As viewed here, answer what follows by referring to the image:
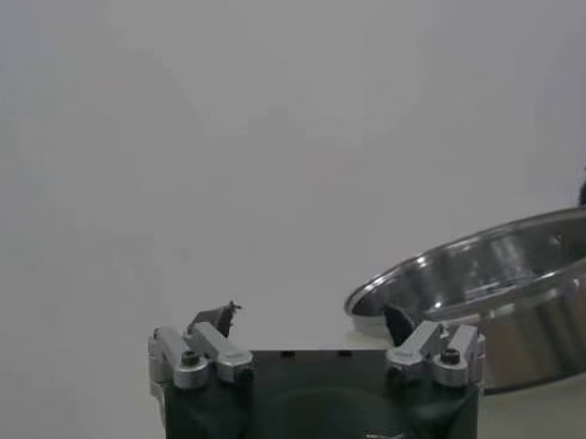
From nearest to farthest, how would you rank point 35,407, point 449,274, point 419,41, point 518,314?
1. point 518,314
2. point 449,274
3. point 35,407
4. point 419,41

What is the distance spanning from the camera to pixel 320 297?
2.382 feet

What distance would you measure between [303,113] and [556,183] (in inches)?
23.73

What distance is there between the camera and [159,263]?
2.232 ft

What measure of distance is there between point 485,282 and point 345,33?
1.734 feet

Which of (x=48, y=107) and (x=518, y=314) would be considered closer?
(x=518, y=314)

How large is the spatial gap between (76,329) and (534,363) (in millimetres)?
665

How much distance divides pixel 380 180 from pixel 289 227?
0.204 meters

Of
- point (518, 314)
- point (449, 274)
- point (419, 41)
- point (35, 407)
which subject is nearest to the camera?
point (518, 314)

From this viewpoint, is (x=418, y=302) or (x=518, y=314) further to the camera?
(x=418, y=302)

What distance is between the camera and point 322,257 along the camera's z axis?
0.735 metres

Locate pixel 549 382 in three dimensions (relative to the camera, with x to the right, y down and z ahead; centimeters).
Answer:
(18.6, 11.8, 28.4)

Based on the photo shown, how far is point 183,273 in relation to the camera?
0.685 m

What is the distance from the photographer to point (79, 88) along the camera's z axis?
2.159 ft

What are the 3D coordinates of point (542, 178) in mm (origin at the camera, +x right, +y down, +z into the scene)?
(555, -91, 874)

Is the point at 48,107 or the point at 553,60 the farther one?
the point at 553,60

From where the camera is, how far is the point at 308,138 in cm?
74.2

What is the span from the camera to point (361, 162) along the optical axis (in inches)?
30.13

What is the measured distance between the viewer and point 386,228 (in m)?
0.769

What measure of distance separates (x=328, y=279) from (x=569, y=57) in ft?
2.589

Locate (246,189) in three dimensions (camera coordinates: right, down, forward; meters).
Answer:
(-0.085, -0.055, 0.714)

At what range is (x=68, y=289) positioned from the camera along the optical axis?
65.7 centimetres

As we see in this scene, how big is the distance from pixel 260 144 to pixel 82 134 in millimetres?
304
